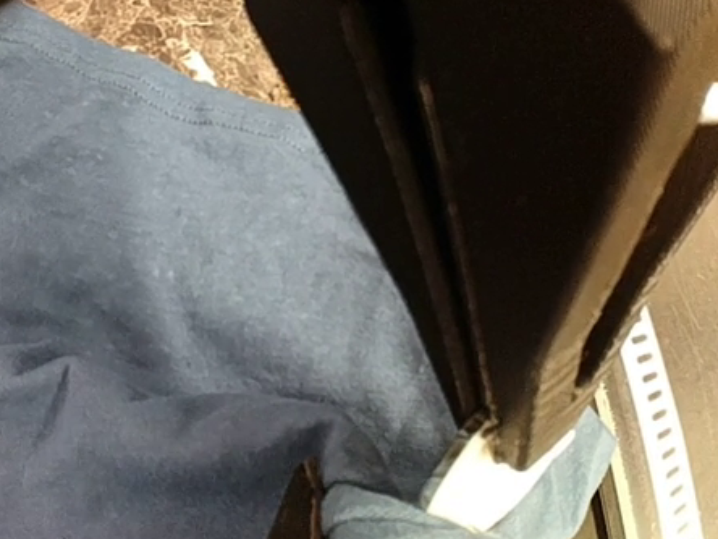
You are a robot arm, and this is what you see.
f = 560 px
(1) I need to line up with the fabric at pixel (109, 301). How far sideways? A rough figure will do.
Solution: About 67 mm to the left, I think.
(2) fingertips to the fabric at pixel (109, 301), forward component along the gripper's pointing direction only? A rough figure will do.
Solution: The fabric at pixel (109, 301): 69 mm.
